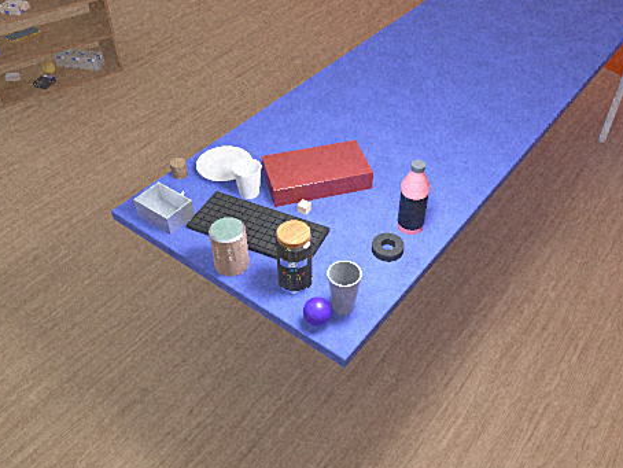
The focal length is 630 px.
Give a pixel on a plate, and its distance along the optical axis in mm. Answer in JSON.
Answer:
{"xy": [220, 162], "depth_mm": 1613}

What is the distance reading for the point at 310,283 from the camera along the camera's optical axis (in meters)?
1.311

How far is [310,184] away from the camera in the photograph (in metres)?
1.477

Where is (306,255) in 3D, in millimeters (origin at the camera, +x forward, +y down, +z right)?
(1238, 43, -9)

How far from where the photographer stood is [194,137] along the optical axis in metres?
2.730

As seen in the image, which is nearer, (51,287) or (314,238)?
(314,238)

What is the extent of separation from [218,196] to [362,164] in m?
0.355

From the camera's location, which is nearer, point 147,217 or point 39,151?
point 147,217

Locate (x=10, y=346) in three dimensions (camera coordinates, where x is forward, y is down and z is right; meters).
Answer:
(1.977, 0.344, -0.923)

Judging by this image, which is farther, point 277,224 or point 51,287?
point 51,287

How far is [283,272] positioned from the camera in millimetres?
1268

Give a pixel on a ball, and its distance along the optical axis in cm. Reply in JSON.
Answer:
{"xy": [317, 312], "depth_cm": 121.2}

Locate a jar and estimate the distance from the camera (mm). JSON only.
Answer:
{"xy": [294, 257], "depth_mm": 1225}

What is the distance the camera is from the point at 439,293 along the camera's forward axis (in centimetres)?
210.3

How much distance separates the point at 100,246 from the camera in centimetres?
227.6

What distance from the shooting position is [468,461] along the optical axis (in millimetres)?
1691

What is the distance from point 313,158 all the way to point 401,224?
28.5 centimetres

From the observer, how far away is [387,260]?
4.480ft

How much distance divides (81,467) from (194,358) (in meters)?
0.416

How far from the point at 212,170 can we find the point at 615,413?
1.318 metres
